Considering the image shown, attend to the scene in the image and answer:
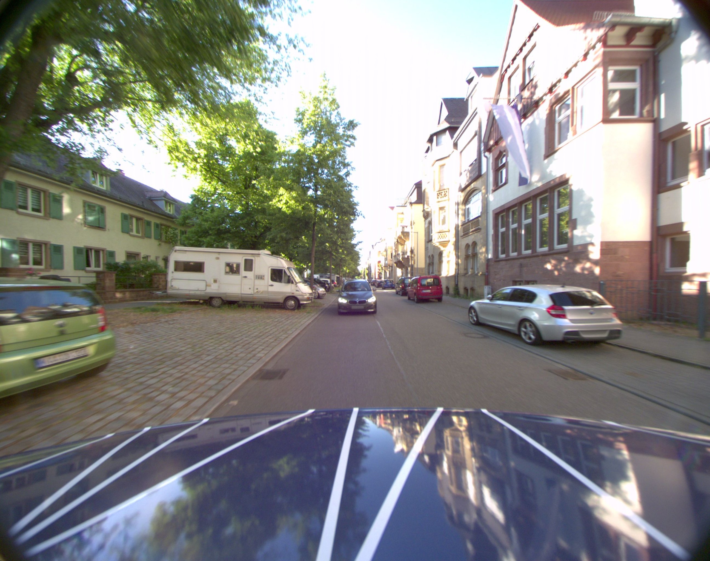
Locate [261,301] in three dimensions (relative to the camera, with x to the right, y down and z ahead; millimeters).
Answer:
(-4571, 890, 11988)

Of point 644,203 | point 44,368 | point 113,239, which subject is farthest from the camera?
point 113,239

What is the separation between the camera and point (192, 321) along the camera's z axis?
9173mm

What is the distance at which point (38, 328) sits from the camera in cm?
301

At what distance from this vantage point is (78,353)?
10.6 ft

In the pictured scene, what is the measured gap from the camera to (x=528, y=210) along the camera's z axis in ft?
39.1

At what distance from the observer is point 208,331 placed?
7745 mm

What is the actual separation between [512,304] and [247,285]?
10809 millimetres

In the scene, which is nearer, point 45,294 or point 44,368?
point 44,368

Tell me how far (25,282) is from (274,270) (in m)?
8.79

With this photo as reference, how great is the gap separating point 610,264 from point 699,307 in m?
2.11

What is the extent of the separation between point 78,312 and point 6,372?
3.24ft

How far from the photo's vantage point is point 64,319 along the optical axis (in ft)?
10.6

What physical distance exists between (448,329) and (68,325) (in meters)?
8.63

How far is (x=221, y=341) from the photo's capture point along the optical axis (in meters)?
6.52

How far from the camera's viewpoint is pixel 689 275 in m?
7.03

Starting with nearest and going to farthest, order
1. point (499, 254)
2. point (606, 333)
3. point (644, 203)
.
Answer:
point (606, 333)
point (644, 203)
point (499, 254)

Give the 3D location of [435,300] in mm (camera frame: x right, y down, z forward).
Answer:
(5749, 1271, 18016)

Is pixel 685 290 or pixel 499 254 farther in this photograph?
pixel 499 254

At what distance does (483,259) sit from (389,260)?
116 ft

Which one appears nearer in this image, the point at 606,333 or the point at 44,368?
the point at 44,368

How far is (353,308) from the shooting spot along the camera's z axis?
1070 centimetres

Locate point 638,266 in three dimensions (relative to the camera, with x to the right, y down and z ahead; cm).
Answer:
(895, -52, 791)
